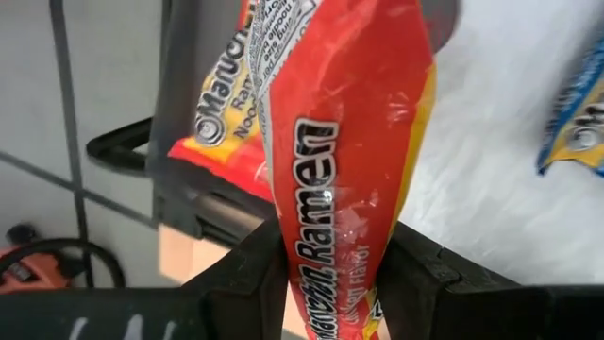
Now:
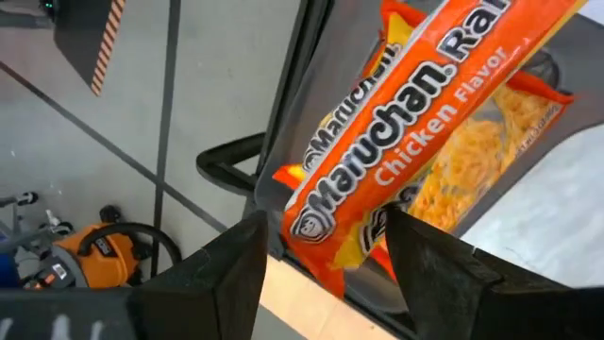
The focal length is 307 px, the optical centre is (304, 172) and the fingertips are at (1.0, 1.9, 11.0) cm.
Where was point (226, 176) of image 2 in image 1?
[127, 162]
